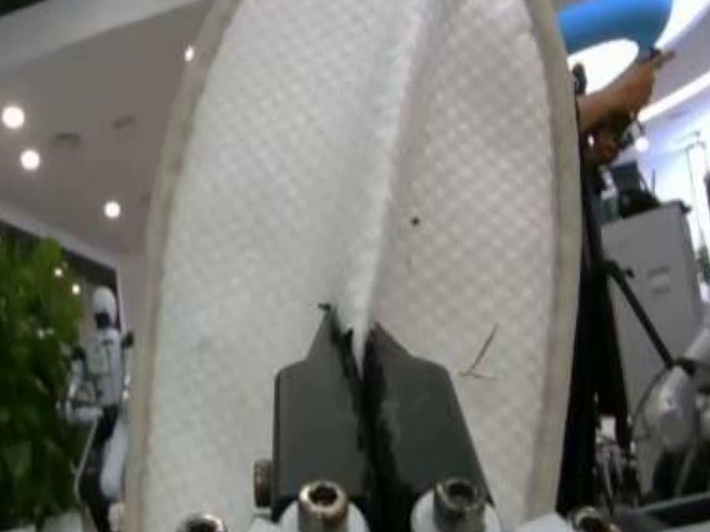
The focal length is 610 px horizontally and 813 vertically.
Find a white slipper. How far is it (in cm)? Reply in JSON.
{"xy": [356, 187], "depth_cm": 16.5}
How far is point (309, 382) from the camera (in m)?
0.121
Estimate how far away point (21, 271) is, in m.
3.329
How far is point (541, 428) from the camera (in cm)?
15.9
